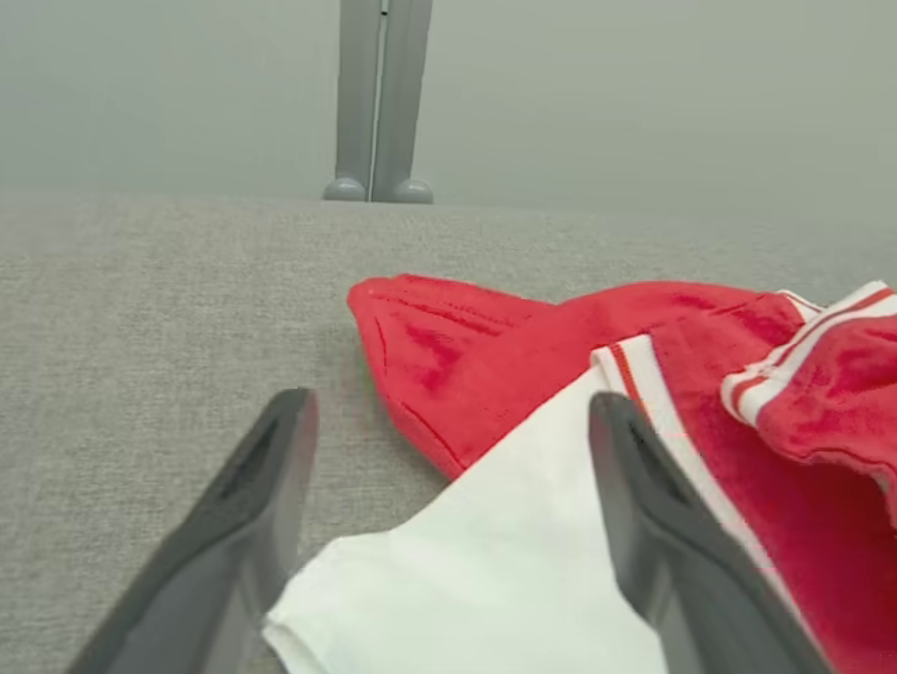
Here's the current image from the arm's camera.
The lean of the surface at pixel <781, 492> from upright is 51 deg.
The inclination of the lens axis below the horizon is 36 deg.
